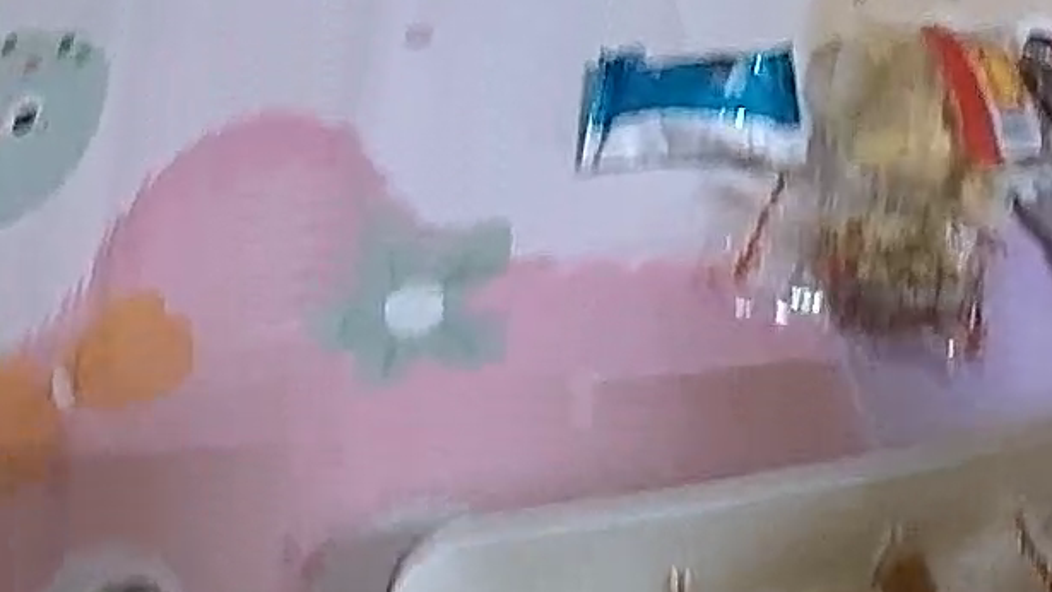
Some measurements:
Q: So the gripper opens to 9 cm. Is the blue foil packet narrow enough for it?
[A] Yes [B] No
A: [A]
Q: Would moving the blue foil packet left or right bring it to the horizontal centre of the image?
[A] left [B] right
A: [A]
